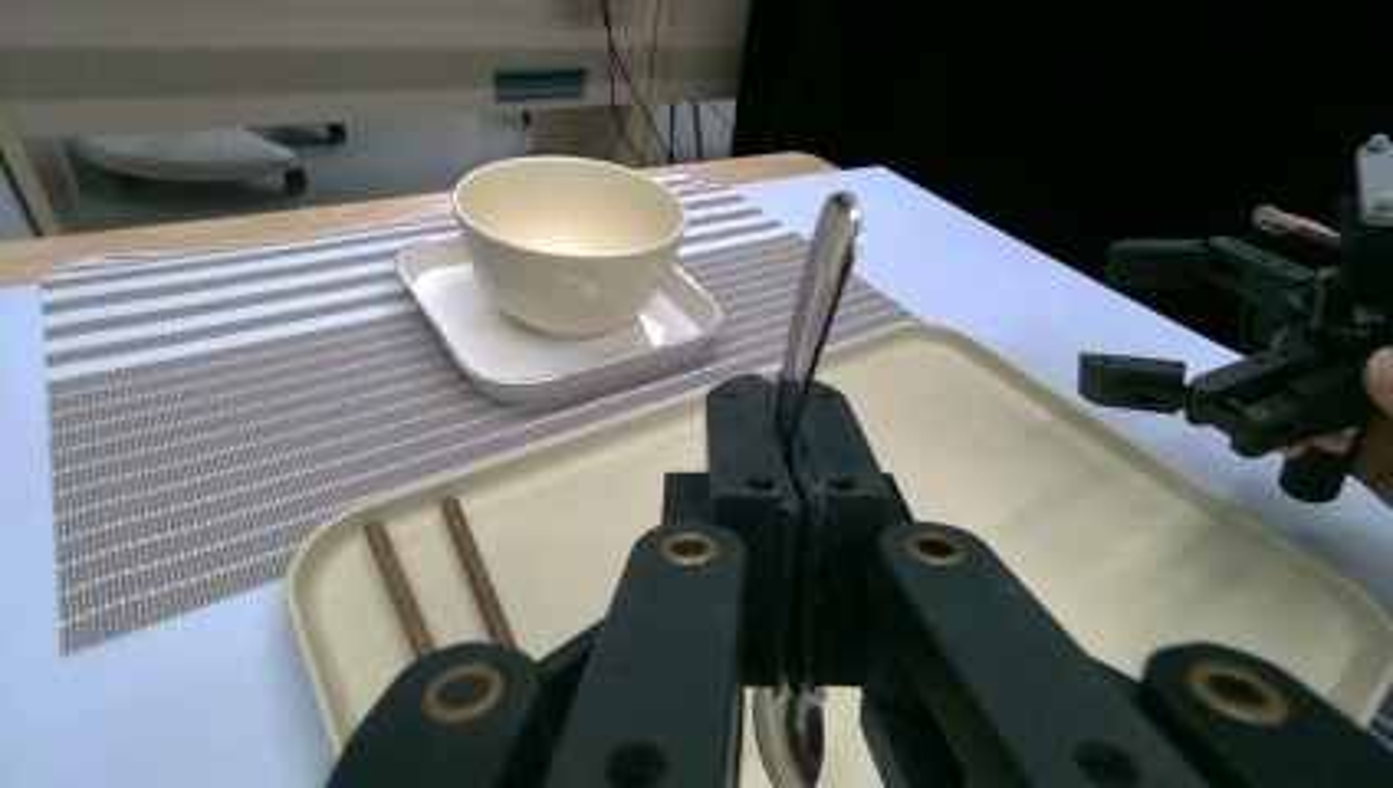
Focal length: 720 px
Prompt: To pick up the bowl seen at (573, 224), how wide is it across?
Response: 10.4 centimetres

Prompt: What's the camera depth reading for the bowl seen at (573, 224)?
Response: 42.6 centimetres

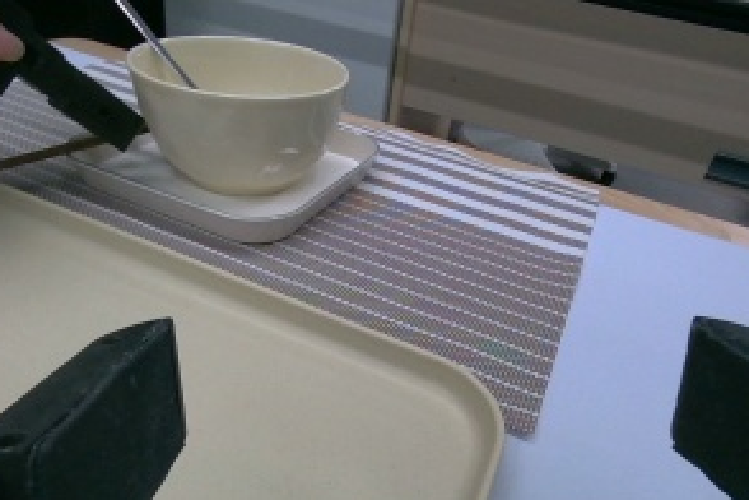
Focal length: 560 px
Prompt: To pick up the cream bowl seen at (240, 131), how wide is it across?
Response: 10.1 centimetres

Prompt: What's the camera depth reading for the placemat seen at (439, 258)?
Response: 29.9 centimetres

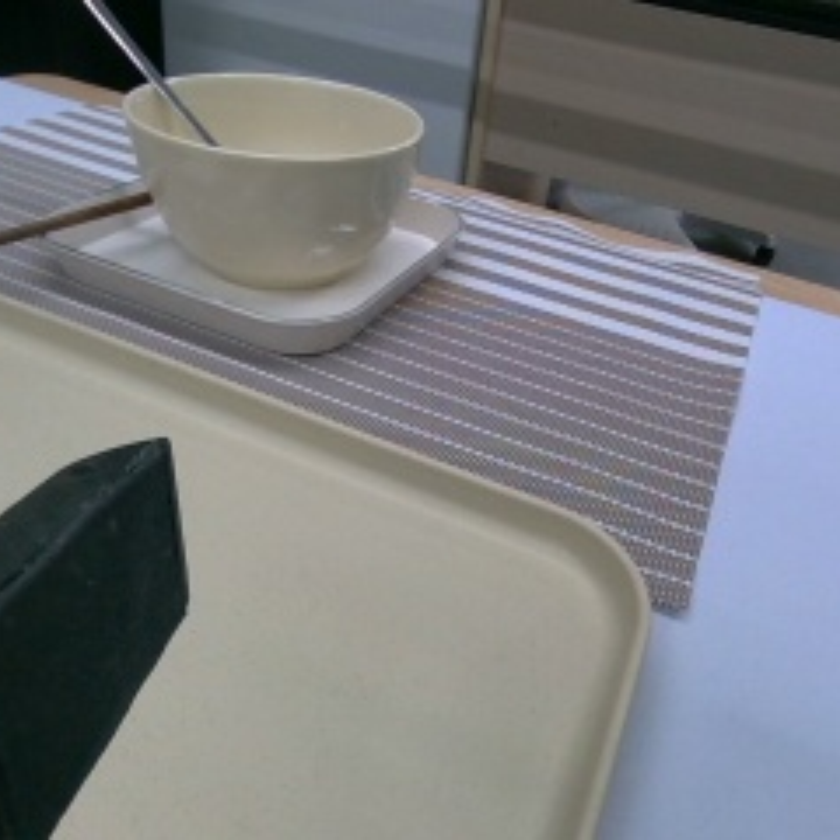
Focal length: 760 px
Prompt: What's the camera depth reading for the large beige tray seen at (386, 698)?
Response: 17.3 centimetres

